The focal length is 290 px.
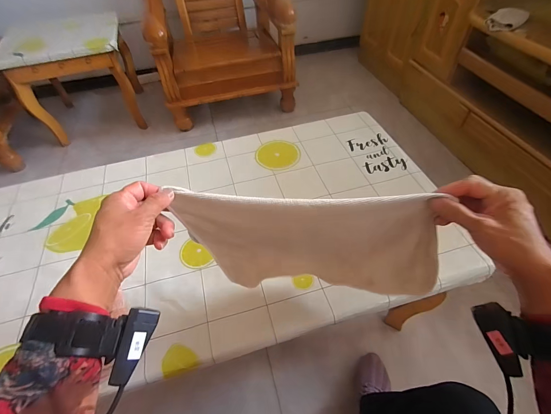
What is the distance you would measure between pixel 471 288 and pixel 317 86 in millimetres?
1520

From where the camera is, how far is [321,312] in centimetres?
47.7

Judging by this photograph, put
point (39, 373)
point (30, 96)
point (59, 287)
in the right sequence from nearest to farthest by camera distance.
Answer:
point (39, 373) → point (59, 287) → point (30, 96)

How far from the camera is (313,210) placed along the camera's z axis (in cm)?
34.3

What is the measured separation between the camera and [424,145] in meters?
1.384

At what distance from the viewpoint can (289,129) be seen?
0.815 metres

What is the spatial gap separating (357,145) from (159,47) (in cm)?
117.6

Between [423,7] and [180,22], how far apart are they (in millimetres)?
1370

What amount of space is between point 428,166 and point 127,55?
1.930 metres

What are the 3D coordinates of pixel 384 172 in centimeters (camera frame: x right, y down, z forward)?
(25.7, -8.1, 68.2)

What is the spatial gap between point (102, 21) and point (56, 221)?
175.4cm

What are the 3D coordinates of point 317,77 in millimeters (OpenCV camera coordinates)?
(302, -925, 2065)

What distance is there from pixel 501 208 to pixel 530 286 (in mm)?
81

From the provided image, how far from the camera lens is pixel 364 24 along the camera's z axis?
6.550ft

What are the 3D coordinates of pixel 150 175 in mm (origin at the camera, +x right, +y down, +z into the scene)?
(-305, -78, 708)

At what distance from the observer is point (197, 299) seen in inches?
19.47

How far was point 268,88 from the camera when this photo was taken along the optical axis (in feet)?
5.477

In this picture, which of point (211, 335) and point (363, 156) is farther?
point (363, 156)

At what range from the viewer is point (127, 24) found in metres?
1.877

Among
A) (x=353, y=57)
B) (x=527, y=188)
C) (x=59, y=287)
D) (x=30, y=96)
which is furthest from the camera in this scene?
(x=353, y=57)

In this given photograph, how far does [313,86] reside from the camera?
198.3cm

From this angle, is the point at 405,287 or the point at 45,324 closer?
the point at 45,324

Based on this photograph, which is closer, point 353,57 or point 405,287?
point 405,287
